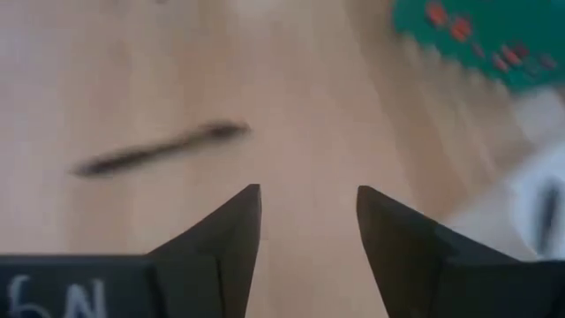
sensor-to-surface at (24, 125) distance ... 22.9 cm
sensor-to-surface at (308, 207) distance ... 23.4 cm
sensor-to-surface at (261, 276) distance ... 21.0 cm
